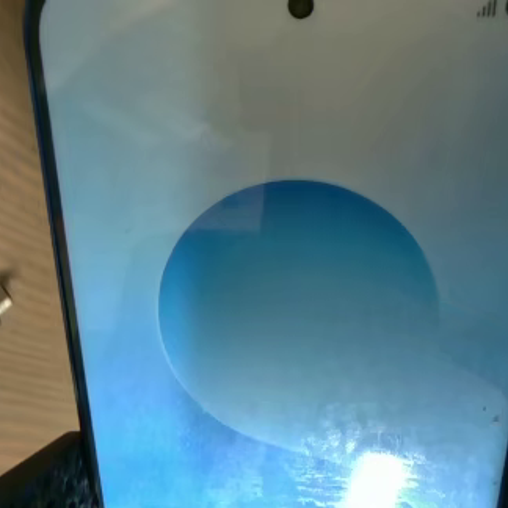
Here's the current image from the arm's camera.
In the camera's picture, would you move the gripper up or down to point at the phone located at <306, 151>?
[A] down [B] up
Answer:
[B] up
